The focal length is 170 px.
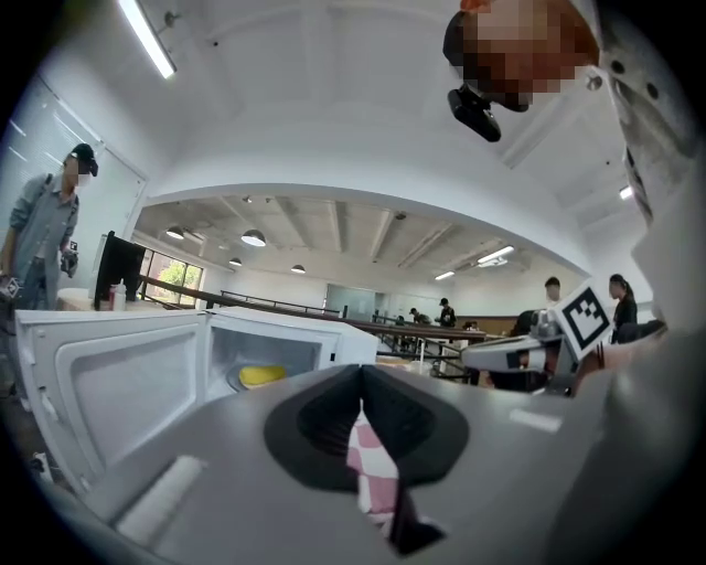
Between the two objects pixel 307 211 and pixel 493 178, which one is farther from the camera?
pixel 307 211

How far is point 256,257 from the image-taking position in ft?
16.698

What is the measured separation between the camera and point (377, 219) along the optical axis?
169.36 inches

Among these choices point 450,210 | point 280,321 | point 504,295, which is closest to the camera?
point 280,321

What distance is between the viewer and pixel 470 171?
1510mm

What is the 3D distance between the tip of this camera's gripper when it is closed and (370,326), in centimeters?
119.3

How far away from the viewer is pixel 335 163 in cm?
144.1

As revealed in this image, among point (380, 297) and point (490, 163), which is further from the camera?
point (380, 297)

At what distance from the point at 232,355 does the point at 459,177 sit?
236.7cm

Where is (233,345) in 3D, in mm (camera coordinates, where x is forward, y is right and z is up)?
(510, -444, -236)

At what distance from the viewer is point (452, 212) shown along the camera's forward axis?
1420mm

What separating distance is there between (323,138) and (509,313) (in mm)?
5705

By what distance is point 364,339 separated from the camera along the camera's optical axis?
0.414 metres

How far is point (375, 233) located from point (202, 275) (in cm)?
629.1

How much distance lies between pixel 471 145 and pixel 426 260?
3.991 m

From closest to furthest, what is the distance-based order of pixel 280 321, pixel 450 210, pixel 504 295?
pixel 280 321
pixel 450 210
pixel 504 295

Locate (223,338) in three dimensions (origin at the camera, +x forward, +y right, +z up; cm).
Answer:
(42.7, -40.9, -17.7)

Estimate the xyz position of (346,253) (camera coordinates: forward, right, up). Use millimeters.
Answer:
(5289, -244, 921)

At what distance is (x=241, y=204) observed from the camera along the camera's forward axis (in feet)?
12.123

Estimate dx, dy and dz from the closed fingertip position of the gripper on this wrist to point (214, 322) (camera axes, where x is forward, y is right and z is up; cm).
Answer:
(21.0, -33.9, -4.4)

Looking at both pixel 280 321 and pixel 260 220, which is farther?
pixel 260 220

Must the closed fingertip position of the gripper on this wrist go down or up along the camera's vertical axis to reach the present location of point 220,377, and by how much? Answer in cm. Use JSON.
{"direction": "down", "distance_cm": 21.8}

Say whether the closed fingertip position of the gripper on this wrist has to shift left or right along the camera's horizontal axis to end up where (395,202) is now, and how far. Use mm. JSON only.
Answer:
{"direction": "right", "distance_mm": 382}

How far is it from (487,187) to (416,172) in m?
0.927

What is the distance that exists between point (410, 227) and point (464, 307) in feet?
11.358

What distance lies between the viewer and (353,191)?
142.2 cm

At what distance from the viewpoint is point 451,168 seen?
4.916 ft
